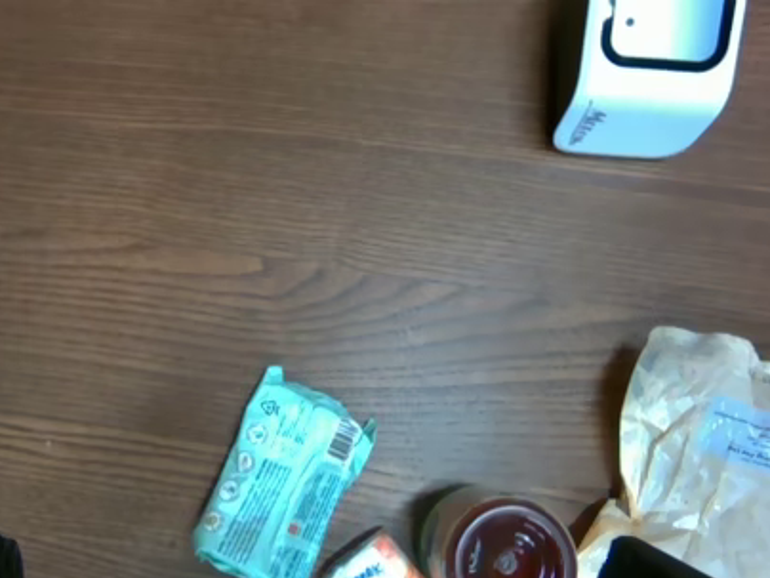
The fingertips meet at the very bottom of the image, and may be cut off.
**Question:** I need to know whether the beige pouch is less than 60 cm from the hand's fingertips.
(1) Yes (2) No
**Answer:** (1)

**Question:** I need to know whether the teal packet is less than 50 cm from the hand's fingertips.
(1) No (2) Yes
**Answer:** (2)

